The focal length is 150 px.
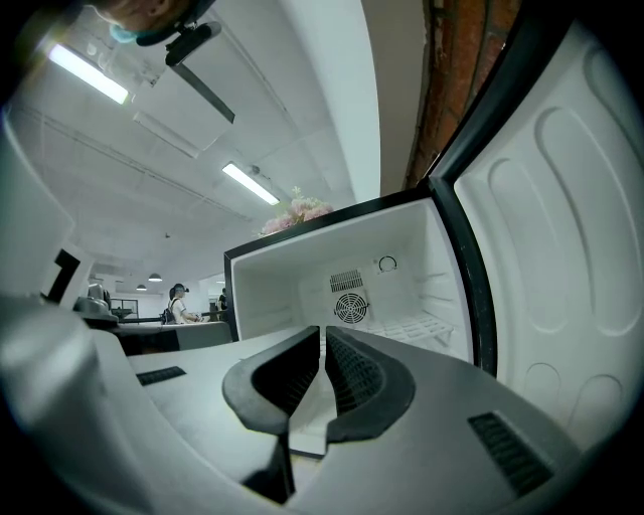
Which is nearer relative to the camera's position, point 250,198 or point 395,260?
point 395,260

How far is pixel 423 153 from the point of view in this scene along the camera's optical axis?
0.347 m

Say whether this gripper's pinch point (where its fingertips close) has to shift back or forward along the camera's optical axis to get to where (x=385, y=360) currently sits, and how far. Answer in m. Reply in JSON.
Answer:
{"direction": "back", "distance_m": 0.047}

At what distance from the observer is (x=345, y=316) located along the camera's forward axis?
15.71 inches

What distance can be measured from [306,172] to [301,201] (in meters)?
2.525

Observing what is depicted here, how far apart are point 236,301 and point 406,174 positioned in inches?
24.47

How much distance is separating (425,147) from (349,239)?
0.360m

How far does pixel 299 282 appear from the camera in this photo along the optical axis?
1.537ft

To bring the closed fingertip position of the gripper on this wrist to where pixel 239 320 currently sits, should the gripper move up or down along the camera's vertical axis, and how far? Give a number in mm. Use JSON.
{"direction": "down", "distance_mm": 77}

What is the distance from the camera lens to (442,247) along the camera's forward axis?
0.597ft

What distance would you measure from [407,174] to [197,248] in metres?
5.393

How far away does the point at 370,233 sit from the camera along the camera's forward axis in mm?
262

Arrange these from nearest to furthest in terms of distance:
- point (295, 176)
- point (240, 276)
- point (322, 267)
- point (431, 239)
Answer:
point (431, 239), point (240, 276), point (322, 267), point (295, 176)

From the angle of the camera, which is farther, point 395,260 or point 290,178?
point 290,178

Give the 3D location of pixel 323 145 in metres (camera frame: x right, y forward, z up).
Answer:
(0.018, 1.937, 1.587)

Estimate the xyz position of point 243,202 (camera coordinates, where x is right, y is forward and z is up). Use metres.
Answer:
(-1.752, 3.063, 1.153)

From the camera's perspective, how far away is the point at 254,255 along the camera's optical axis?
27.7 cm

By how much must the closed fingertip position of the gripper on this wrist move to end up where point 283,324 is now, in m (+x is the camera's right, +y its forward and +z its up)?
(-0.099, 0.280, -0.136)

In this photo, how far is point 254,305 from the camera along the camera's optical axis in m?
0.312

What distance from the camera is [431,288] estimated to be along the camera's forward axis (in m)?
0.249

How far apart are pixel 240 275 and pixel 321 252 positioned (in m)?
0.180

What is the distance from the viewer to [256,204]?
322.6cm

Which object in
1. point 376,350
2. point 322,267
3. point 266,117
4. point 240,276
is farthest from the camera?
point 266,117

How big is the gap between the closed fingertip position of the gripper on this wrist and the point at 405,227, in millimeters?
232

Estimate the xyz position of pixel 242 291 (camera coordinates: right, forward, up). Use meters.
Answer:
(-0.167, 0.293, -0.076)

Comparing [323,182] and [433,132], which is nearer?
[433,132]

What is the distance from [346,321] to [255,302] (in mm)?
242
